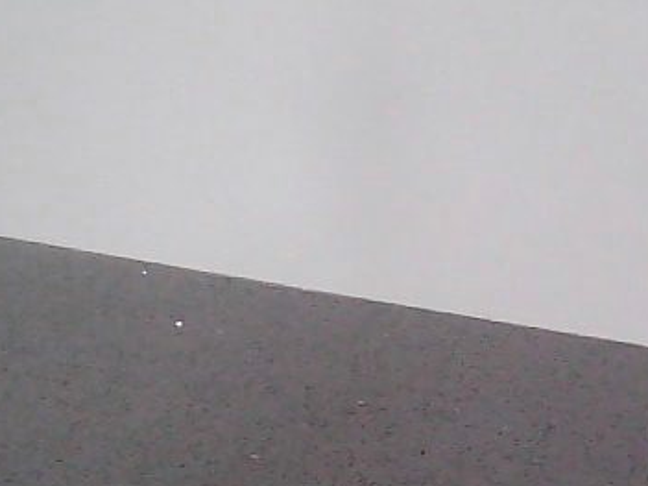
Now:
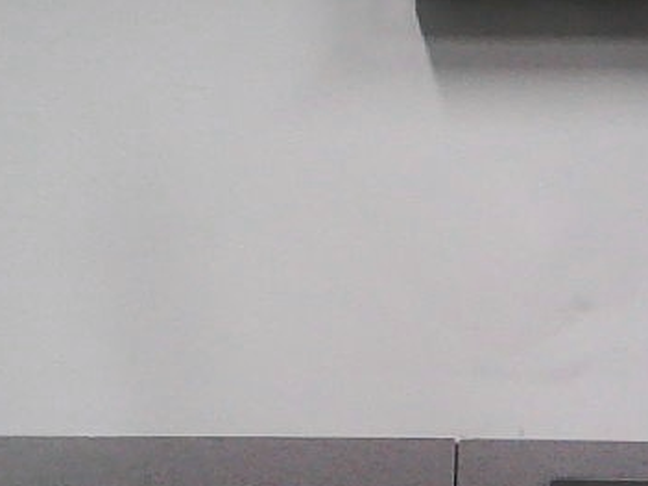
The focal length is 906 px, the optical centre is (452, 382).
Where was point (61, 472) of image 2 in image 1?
[277, 337]
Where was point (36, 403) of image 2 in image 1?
[255, 250]
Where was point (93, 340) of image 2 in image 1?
[312, 198]
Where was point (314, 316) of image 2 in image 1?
[537, 206]
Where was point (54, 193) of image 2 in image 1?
[286, 41]
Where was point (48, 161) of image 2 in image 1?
[283, 7]
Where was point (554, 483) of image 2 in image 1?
out of view
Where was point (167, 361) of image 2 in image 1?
[382, 229]
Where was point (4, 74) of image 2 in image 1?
out of view
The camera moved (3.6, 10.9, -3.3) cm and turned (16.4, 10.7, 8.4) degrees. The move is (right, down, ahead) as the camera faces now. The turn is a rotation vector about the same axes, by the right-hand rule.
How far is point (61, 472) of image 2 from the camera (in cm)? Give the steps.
Same point in image 1: (277, 337)
Lens distortion: small
Corrected for the turn = (277, 337) rotated by (-16.4, -10.7, -8.4) degrees = (98, 648)
Parallax in y = 648 - 472 = 176 px
Pixels from centre = 648 - 382 = 266 px
Depth = (focal length * move down - pixels from centre * move ahead) / parallax = (906 * 10.9 - 266 * (-3.3)) / 176 = (9875.4 - (-877.8)) / 176 = 10753.2 / 176 = 61.1 cm
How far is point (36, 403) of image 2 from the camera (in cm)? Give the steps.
Same point in image 1: (255, 250)
Lens distortion: small
Corrected for the turn = (255, 250) rotated by (-16.4, -10.7, -8.4) degrees = (67, 556)
Parallax in y = 556 - 403 = 153 px
Pixels from centre = 556 - 382 = 174 px
Depth = (focal length * move down - pixels from centre * move ahead) / parallax = (906 * 10.9 - 174 * (-3.3)) / 153 = (9875.4 - (-574.2)) / 153 = 10449.6 / 153 = 68.3 cm
